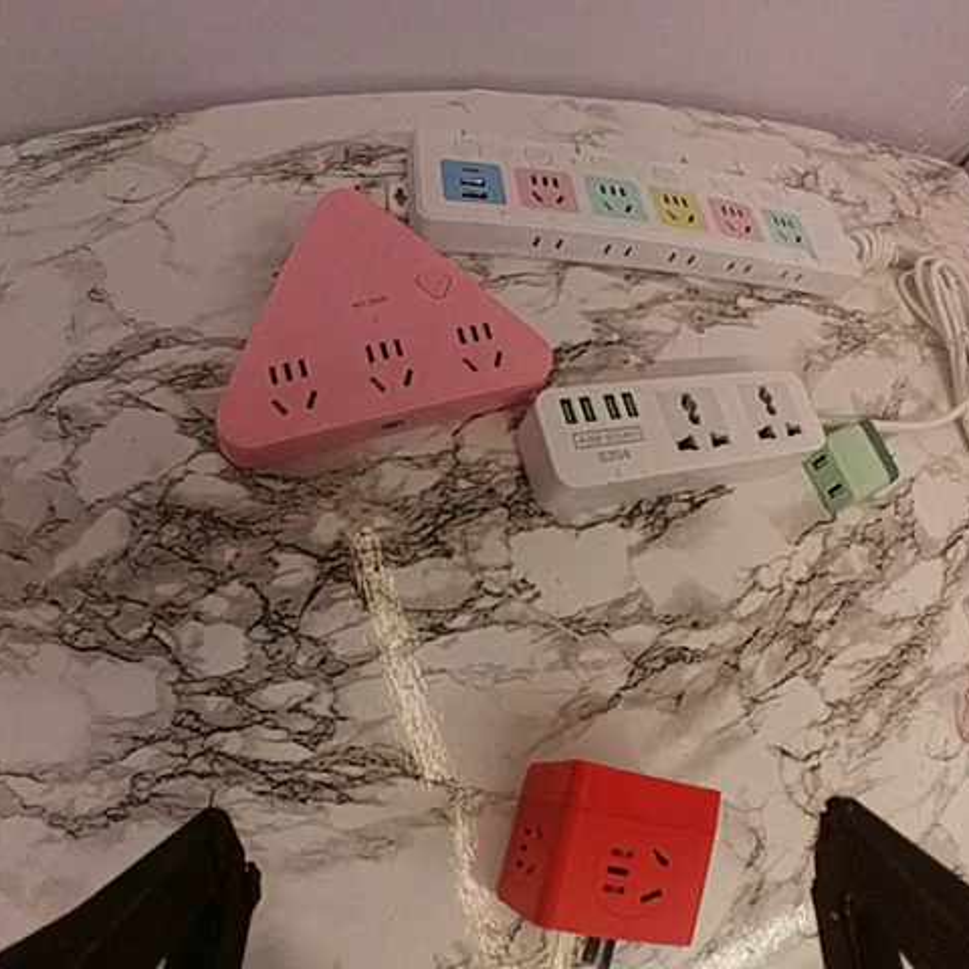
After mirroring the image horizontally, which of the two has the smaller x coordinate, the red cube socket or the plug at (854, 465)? The plug.
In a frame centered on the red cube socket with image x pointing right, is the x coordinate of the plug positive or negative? Positive.
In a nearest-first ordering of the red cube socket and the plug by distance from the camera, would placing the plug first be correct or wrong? Wrong.
